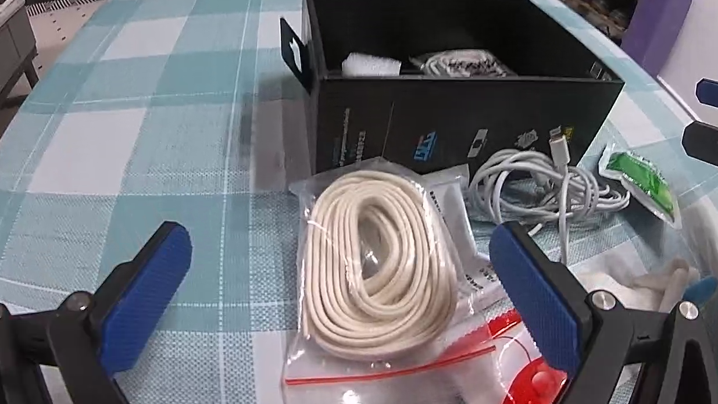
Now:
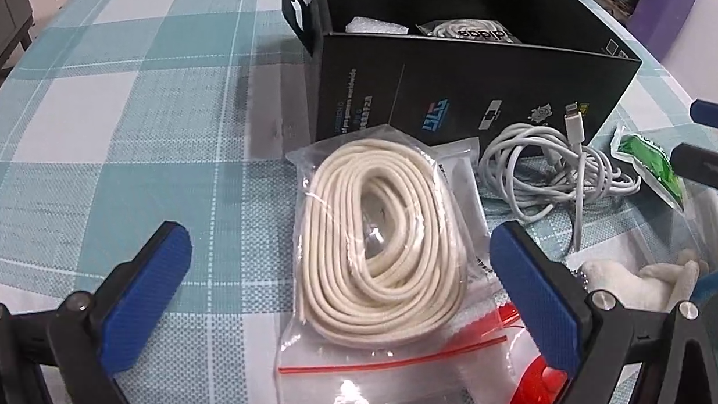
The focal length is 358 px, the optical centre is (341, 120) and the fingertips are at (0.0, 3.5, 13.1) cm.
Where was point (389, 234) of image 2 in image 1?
[383, 256]
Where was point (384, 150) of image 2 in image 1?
[378, 180]
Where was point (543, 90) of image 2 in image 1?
[528, 118]
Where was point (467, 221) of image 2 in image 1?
[457, 243]
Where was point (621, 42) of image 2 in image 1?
[605, 65]
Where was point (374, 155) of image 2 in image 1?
[369, 185]
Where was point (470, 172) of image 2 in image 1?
[459, 197]
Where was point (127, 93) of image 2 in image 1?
[137, 129]
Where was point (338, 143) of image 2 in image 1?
[335, 175]
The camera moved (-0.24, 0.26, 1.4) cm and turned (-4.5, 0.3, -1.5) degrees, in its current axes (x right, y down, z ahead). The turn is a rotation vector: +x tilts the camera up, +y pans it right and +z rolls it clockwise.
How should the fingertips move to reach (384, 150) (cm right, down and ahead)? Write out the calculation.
Same point in image 1: (378, 180)
Lens distortion: small
With the camera's turn undone = (378, 180) rotated by (4.5, -0.3, 1.5) degrees = (375, 152)
Disparity in x = 375 − 384 = -9 px, too small to triangulate
Depth by eye ≈ 14.0 cm
Right of the camera = (x − centre x) × depth ÷ focal length = (384 − 341) × 14.0 ÷ 358 = 1.7 cm
Down from the camera = (y − centre y) × depth ÷ focal length = (150 − 120) × 14.0 ÷ 358 = 1.2 cm
Offset = (right, down, depth) − fingertips = (1.7, 1.2, 14.0) − (0.0, 3.5, 13.1) = (1.7, -2.3, 0.9) cm
If I closed now, would that point be between the fingertips? no
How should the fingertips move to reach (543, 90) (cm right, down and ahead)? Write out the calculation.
Same point in image 1: (528, 118)
Lens distortion: too large to triangulate
Depth by eye ≈ 15.3 cm
Right of the camera ≈ 9.8 cm
Down from the camera ≈ -1.4 cm
Offset = (right, down, depth) − fingertips = (9.8, -1.4, 15.3) − (0.0, 3.5, 13.1) = (9.8, -4.9, 2.2) cm
If I closed now, would that point be between the fingertips? no
